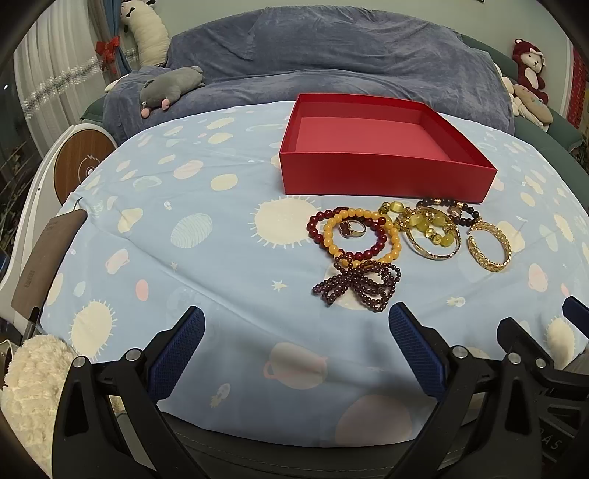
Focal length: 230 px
The camera sees the point at (349, 334) at a depth of 0.13 metres.
The camera sees the point at (195, 167) at a depth of 0.29 metres.
The camera sees the point at (289, 357) at a depth of 0.12 metres.
The camera sees the point at (144, 97) at a depth of 0.79 metres.
The camera sees the point at (243, 416) at a depth of 0.10 metres.
The camera sees the point at (196, 265) at a depth of 0.18 metres.
Taking depth into account, the point at (349, 334) and the point at (196, 265) are 0.13 metres apart.
The point at (195, 167) and the point at (144, 97) are 1.01 metres apart.
